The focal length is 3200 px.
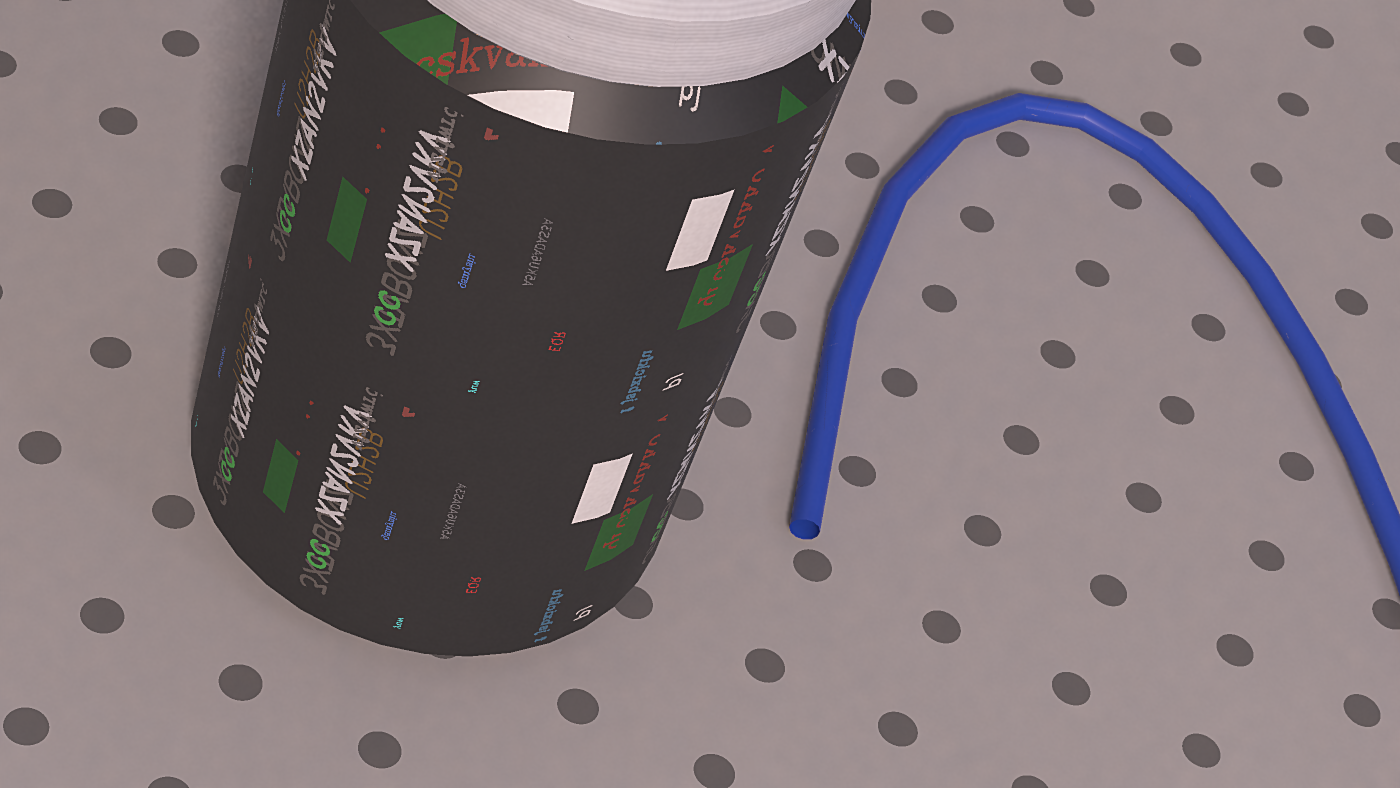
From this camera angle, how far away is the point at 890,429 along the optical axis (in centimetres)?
52.8

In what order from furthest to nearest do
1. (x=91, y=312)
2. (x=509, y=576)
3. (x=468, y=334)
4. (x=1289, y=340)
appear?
(x=1289, y=340) > (x=91, y=312) > (x=509, y=576) > (x=468, y=334)

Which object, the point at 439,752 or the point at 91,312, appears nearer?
the point at 439,752

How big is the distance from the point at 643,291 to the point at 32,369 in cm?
12.3

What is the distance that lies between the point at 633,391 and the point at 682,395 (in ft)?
0.039

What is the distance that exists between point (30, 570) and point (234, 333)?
5.0 centimetres

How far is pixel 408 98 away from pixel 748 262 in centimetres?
5.6

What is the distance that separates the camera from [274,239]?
1.407 ft

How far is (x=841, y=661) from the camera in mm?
494

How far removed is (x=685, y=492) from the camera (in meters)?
0.508

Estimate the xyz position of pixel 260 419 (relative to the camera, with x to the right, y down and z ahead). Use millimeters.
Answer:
(-62, 4, 449)

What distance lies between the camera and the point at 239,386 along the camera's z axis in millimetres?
452

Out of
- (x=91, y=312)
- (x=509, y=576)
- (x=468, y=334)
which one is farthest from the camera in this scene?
(x=91, y=312)

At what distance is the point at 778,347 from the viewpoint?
534 mm

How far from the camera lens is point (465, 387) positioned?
42.3 centimetres

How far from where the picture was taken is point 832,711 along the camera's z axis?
0.487 metres

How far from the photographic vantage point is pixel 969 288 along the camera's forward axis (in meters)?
0.554

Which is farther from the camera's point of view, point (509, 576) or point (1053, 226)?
point (1053, 226)

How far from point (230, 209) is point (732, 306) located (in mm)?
123

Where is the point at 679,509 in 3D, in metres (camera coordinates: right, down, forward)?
(-0.003, 0.018, 0.505)

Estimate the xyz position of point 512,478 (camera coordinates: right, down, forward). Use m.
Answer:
(-0.026, 0.012, 0.437)
